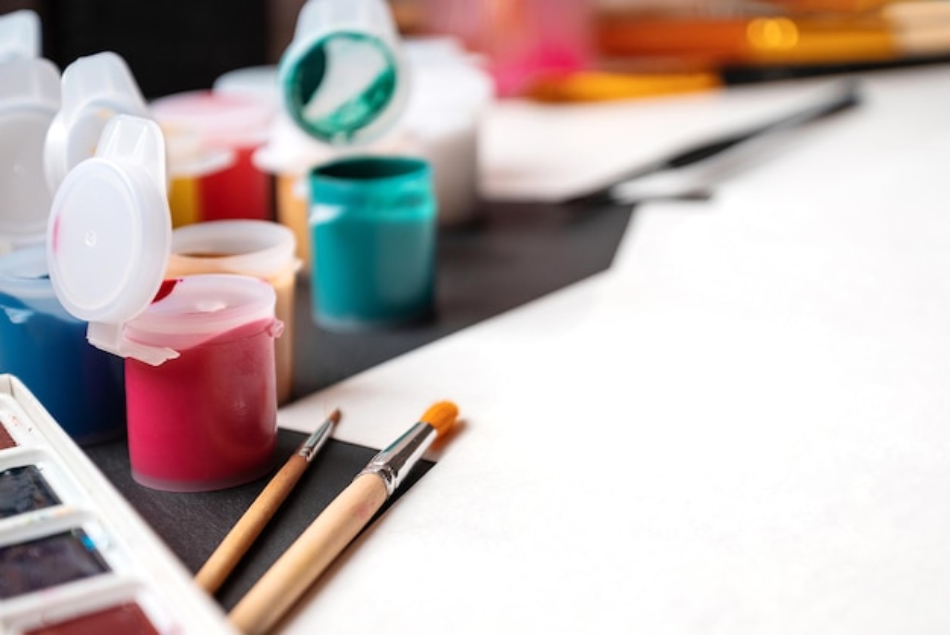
Query: What's the grasp width for the pink paint jar @ (166, 319)?
Result: 1.3 in
Query: Can I get the width of the teal paint jar @ (372, 242)?
Result: 1.2 in
Query: Actual length of the open flip-top lid @ (114, 236), please.
Result: 1.7 in
Query: What's the span of the pink paint jar @ (166, 319) along its longest direction?
Result: 2.8 in
Query: camera to the pink paint jar @ (166, 319) distance pls
Result: 13.7 in
Query: At what distance from the camera does the open flip-top lid @ (114, 236) appear?
Result: 13.2 in
